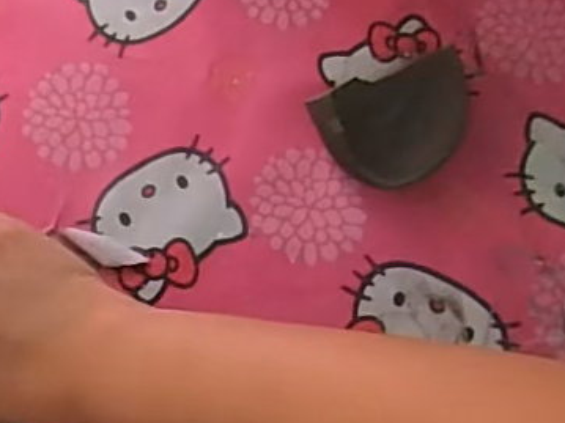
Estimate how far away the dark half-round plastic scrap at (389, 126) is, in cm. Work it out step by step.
Opposite edges: (316, 131), (469, 77)
Real size ≈ 9.2 cm
Apparent size = √((469 - 316)² + (131 - 77)²) = 162 px
Focal length ≈ 880 px
Distance from the camera = focal length · real size / apparent size = 880 · 9.2 / 162 = 50.0 cm
